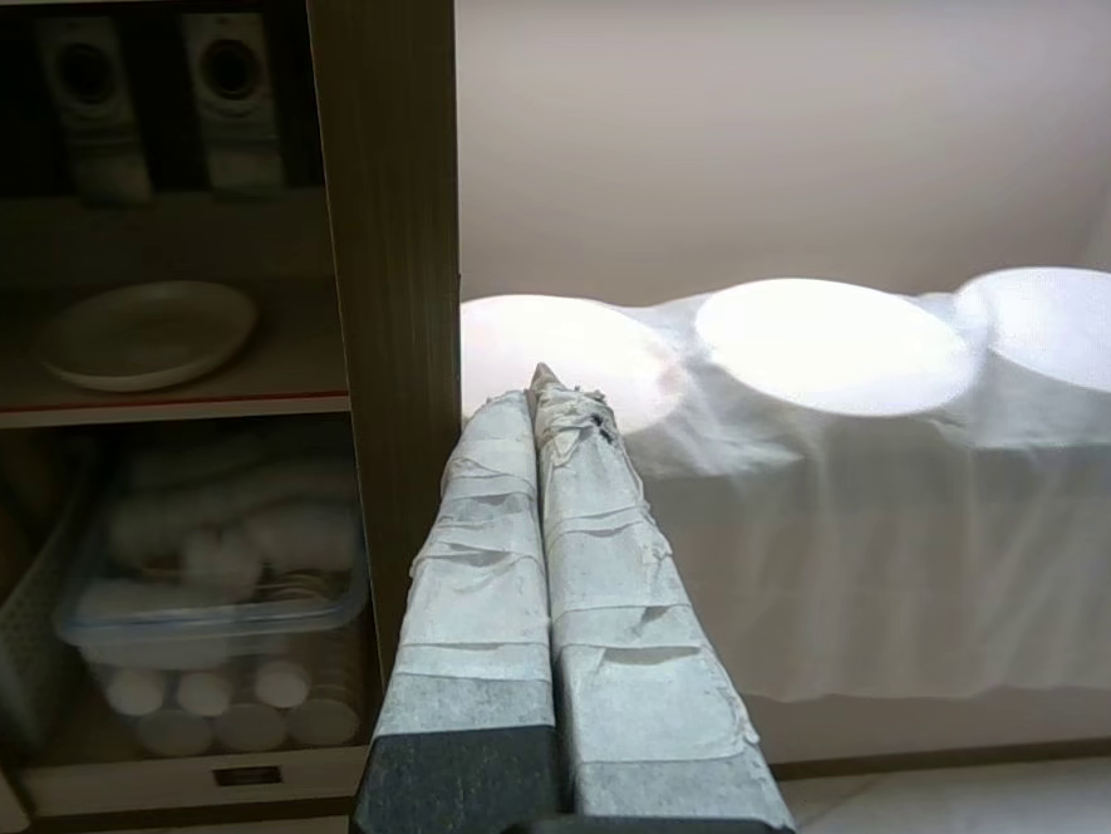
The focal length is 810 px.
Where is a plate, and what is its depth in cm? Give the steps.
Location: (153, 334)
Opposite edges: (38, 356), (257, 317)
Apparent size = √((257 - 38)² + (356 - 317)²) = 222 px
True size ≈ 19.9 cm
Distance from the camera = focal length × true size / apparent size = 810 × 19.9 / 222 = 72.6 cm
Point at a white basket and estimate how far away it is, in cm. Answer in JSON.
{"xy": [8, 661], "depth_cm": 81.9}
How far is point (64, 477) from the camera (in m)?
0.961
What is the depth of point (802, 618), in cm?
76.0
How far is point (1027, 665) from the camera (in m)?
0.809
